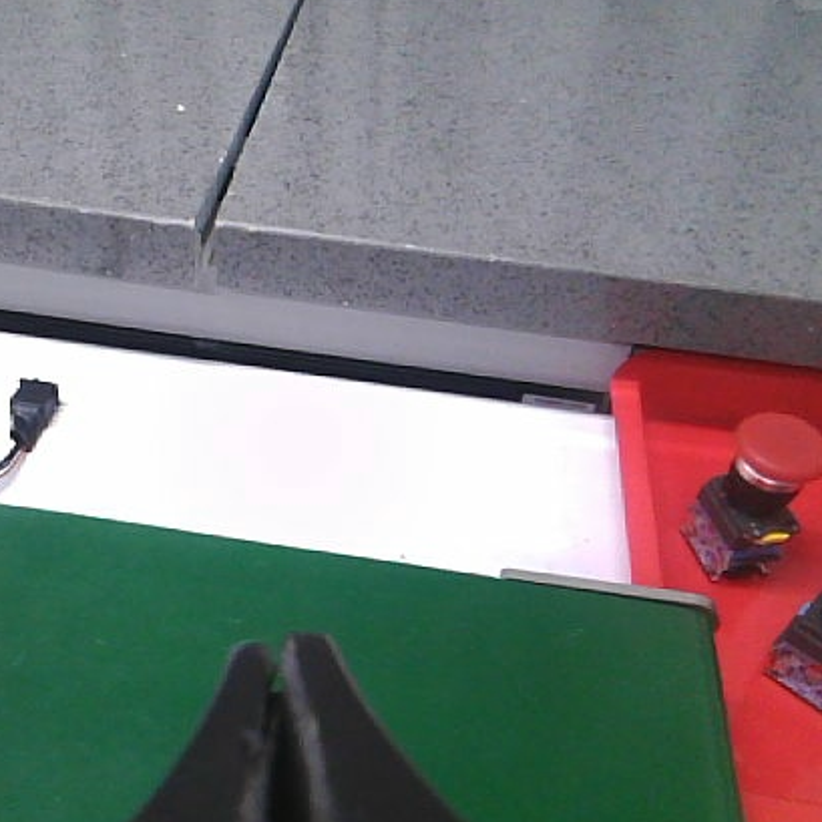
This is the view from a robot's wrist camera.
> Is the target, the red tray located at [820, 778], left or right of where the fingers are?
right
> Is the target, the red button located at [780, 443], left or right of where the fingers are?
right
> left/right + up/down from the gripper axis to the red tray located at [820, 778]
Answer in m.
right by 0.209 m / down by 0.186 m
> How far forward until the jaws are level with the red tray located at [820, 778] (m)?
about 0.223 m
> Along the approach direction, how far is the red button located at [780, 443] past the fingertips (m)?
about 0.287 m
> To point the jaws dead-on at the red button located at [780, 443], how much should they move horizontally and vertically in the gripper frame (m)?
right by 0.204 m / down by 0.070 m
